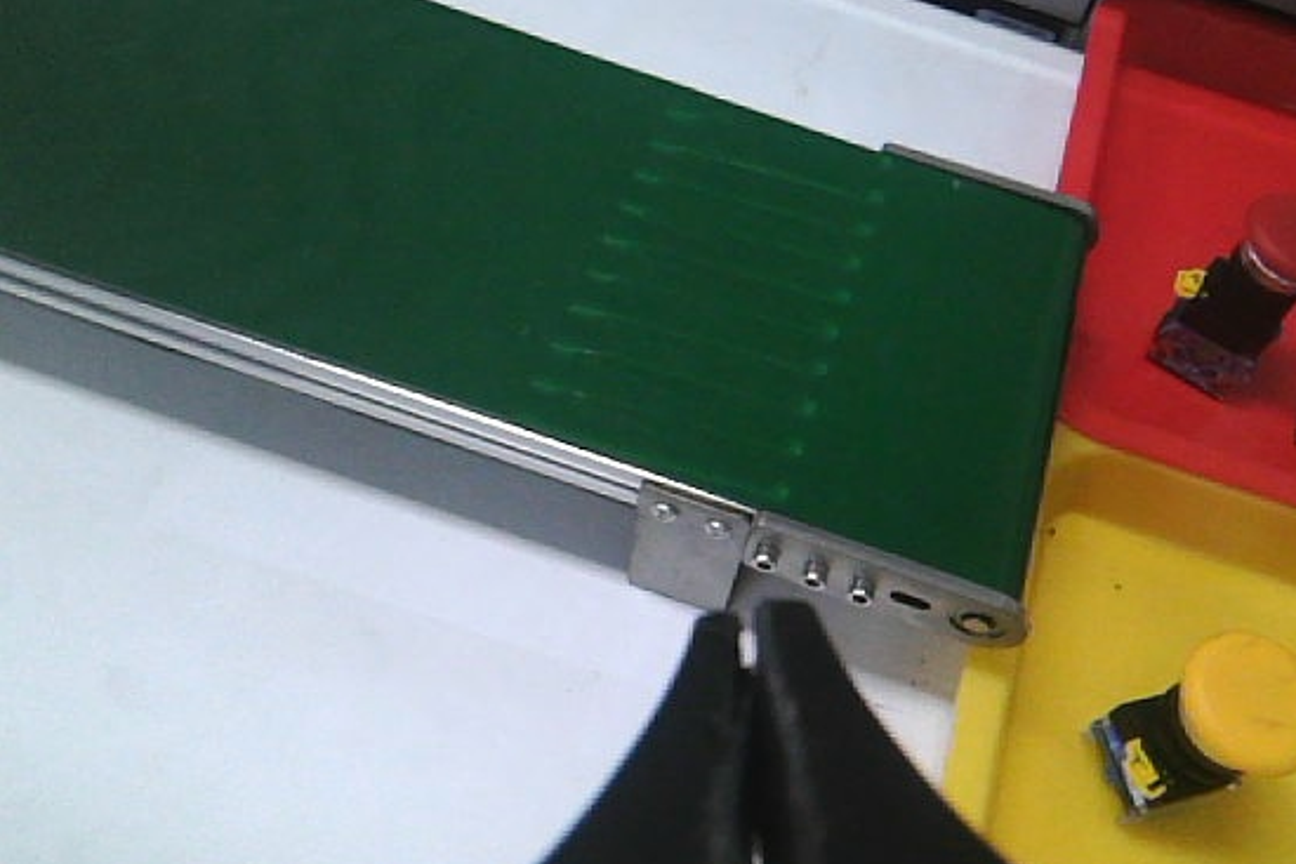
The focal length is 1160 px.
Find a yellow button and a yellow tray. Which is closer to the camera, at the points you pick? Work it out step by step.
Yellow button: at (1252, 702), depth ≈ 29.8 cm
Yellow tray: at (1158, 561), depth ≈ 40.4 cm
Comparison: 29.8 < 40.4
Closer to the camera: yellow button
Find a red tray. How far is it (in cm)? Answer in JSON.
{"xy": [1214, 104], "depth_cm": 53.6}
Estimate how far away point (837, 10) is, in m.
0.544
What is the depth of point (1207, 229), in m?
0.493
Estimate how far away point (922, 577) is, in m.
0.315
